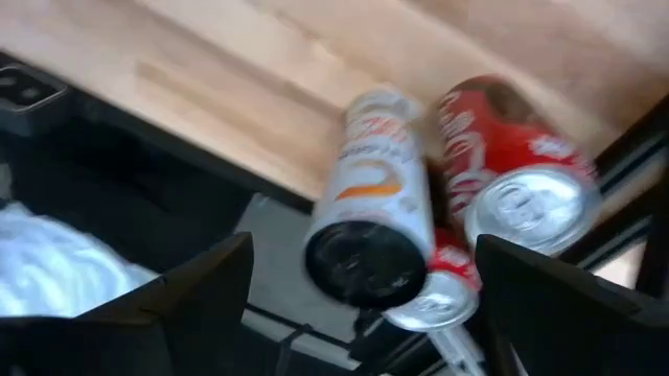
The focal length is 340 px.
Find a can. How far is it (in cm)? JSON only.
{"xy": [370, 234], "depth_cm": 13.9}
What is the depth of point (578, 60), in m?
0.23
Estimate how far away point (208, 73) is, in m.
0.27
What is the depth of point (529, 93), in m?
0.24
